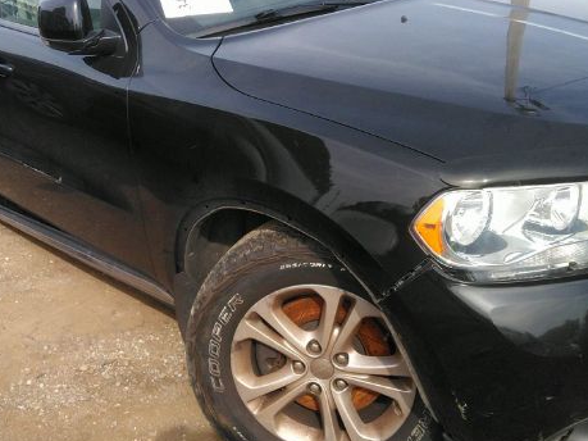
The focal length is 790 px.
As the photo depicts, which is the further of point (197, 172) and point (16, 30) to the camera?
point (16, 30)

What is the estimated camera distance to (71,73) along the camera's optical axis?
285 centimetres

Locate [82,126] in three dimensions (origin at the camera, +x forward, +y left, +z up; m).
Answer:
(2.87, 0.77, 0.34)

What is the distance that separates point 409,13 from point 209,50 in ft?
2.47

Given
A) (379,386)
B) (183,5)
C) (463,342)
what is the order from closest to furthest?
(463,342), (379,386), (183,5)

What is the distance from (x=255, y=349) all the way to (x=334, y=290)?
1.52 ft

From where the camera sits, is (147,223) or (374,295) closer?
(374,295)

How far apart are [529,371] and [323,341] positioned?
0.63m

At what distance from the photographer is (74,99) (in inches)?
113

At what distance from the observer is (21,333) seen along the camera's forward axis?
3.52 m

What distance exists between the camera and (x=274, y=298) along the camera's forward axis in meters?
2.33

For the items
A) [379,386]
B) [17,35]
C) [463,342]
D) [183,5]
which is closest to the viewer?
[463,342]

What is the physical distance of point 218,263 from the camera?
2.47 metres

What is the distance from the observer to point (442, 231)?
6.22 ft

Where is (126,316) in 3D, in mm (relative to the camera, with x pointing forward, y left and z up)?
(3584, 754, -427)

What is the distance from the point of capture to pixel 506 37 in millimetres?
2466

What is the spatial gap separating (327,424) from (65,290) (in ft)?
6.23

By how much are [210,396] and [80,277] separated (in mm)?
1606

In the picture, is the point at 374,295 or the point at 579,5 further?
the point at 579,5

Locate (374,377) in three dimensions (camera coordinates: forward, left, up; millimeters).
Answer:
(2272, -228, -443)

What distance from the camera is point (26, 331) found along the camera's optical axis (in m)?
3.53

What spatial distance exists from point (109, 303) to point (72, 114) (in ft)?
3.64

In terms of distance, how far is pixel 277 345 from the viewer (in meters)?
2.37
